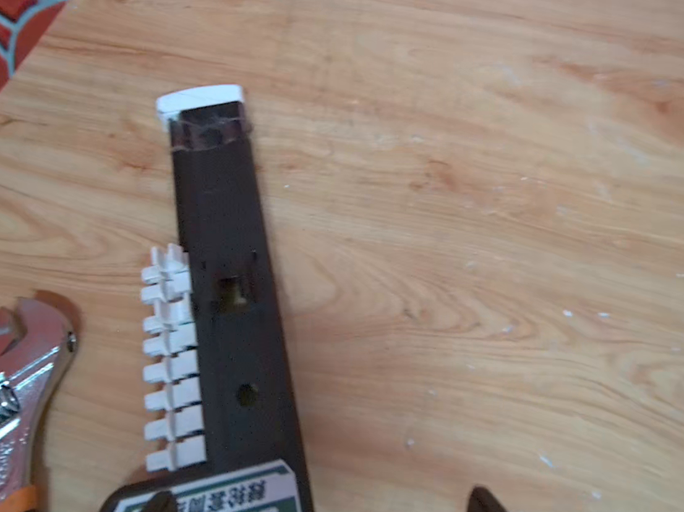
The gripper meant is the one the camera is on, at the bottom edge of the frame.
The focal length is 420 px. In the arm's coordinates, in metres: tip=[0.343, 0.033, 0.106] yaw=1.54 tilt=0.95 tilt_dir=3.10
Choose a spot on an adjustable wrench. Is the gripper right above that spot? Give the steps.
Adjustable wrench: at (3, 391)
Spot straight below the gripper: (319, 509)
Gap right in the picture ≈ -0.135 m
Gap up in the picture ≈ 0.043 m
Picture right, in the arm's axes = (cos(yaw), sin(yaw)) = (cos(1.54), sin(1.54)) = (0.031, 1.000)
Picture up, in the arm's axes = (-sin(yaw), cos(yaw)) = (-1.000, 0.031)
Move = gap right * picture right + gap up * picture up = -0.135 * (0.031, 1.000) + 0.043 * (-1.000, 0.031) = (-0.047, -0.134) m
Target = tip + move = (0.343, 0.033) + (-0.047, -0.134) = (0.296, -0.101) m
Length of the move = sqrt((-0.047)^2 + (-0.134)^2) = 0.142 m
Lined up (within 0.02 m)? 0.142 >= 0.02, so no
